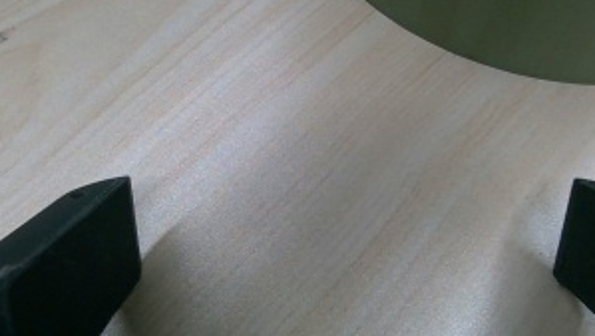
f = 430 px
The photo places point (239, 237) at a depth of 0.102 meters.
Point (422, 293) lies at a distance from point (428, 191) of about 0.025 meters.
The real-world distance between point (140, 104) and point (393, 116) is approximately 0.069 meters.
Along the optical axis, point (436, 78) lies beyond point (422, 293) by 0.025 meters.
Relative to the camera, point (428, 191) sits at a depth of 0.106 meters.
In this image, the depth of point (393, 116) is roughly 0.115 meters.
